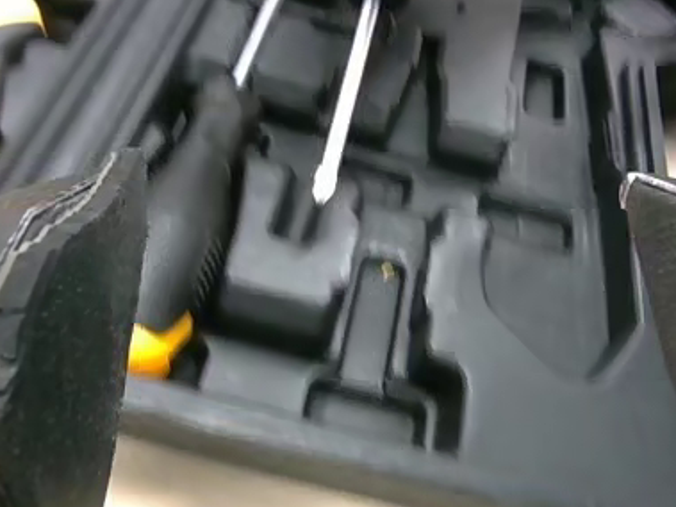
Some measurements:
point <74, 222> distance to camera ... 2.8 inches.
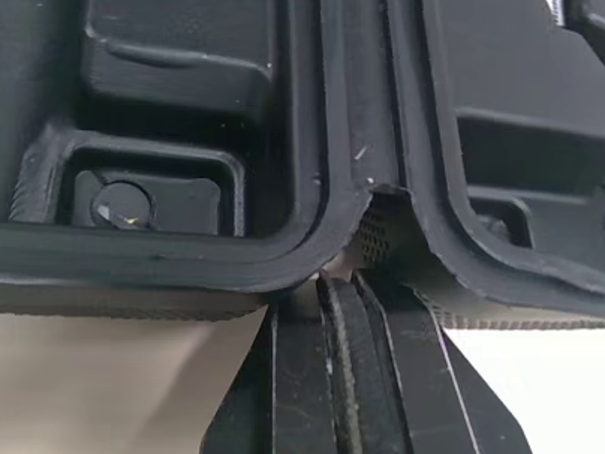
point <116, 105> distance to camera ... 3.6 inches.
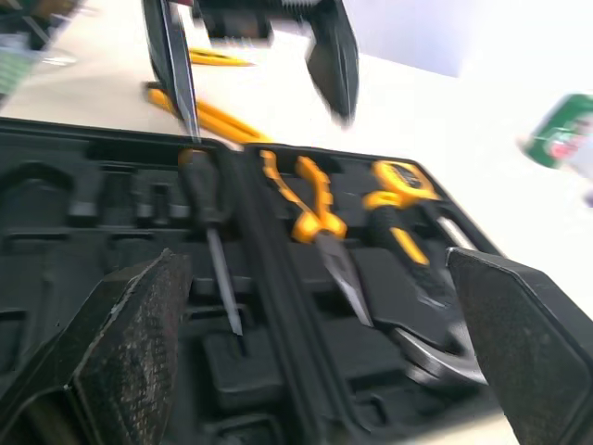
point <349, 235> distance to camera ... 10.4 inches.
